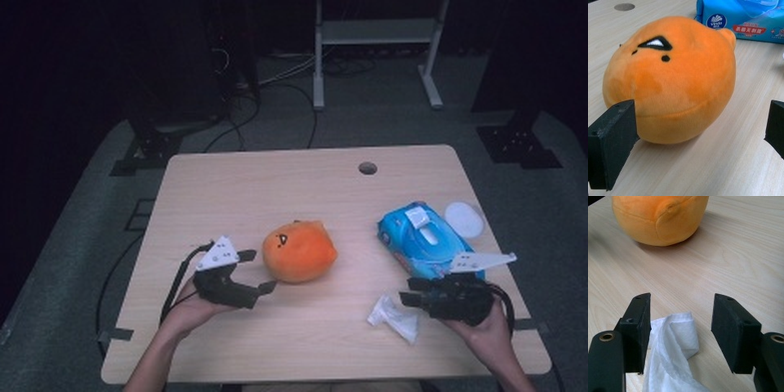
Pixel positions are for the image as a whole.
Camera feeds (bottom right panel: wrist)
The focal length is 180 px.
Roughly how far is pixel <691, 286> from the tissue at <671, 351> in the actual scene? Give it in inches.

About 3.8 inches apart.

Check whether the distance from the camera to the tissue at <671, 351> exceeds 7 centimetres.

yes

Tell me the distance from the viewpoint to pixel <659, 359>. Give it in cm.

It's roughly 14.6 centimetres from the lens.

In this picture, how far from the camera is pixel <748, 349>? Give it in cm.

Maybe 7.4 centimetres.

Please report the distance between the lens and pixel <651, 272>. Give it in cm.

About 25.4 centimetres from the camera.

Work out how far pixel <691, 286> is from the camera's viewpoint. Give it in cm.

It's 22.3 centimetres away.

